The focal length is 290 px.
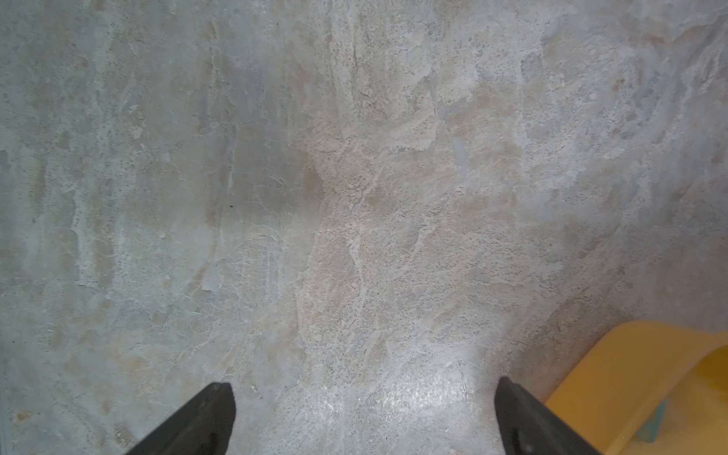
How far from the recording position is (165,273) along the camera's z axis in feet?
0.648

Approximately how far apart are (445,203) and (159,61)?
0.711 ft

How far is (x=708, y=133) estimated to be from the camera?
220 millimetres

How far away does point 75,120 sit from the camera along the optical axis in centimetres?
19.3

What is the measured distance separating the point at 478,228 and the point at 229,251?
17.8 centimetres

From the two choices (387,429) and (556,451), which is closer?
(556,451)

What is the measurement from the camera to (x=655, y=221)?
21.9 centimetres

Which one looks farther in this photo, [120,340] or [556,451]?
[120,340]

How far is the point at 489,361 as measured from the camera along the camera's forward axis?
0.694 ft

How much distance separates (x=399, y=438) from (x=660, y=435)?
0.201 meters

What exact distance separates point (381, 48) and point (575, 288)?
8.62 inches

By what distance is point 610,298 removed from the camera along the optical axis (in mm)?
217

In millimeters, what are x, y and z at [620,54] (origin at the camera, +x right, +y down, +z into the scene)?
(192, -121, 215)

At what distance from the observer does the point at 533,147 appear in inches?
8.36

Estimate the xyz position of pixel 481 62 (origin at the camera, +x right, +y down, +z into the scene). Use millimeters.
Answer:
(85, -112, 209)

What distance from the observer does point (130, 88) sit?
0.640 ft

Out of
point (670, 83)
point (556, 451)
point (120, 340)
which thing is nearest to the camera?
point (556, 451)

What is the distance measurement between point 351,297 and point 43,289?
20.6 cm

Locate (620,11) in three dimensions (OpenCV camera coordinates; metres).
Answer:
(0.192, -0.151, 0.215)

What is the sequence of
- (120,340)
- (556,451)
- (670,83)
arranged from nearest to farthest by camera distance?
1. (556,451)
2. (120,340)
3. (670,83)

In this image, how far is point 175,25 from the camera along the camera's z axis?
7.72 inches

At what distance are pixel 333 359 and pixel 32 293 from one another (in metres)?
0.206
